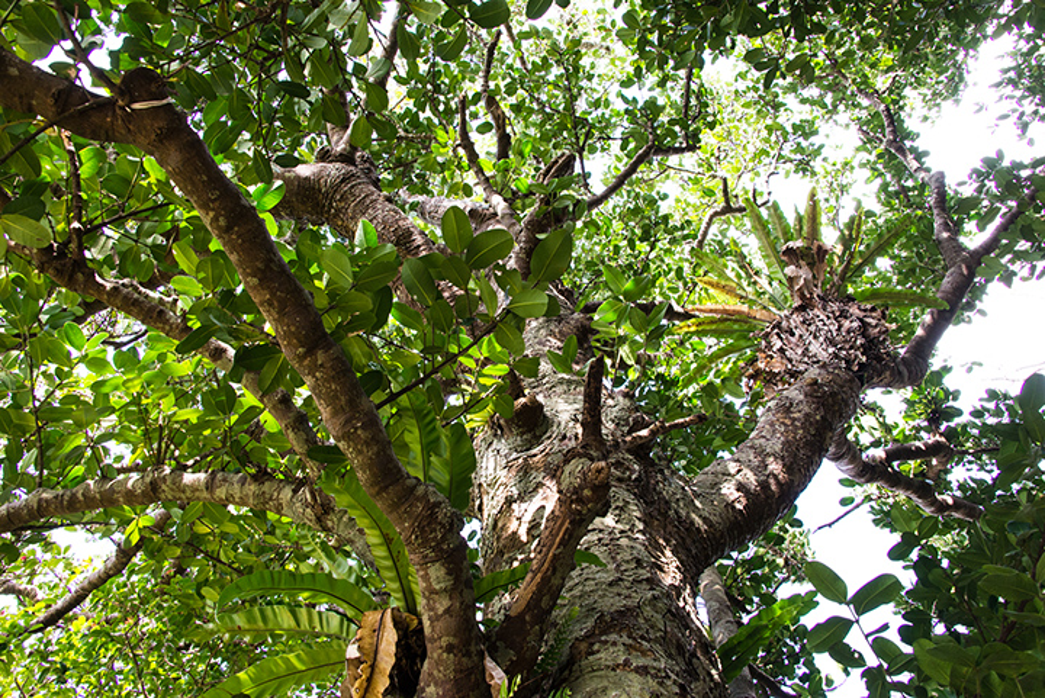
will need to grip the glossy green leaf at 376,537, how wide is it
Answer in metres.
roughly 0.08 m
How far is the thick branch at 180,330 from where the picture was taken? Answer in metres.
roughly 2.11 m
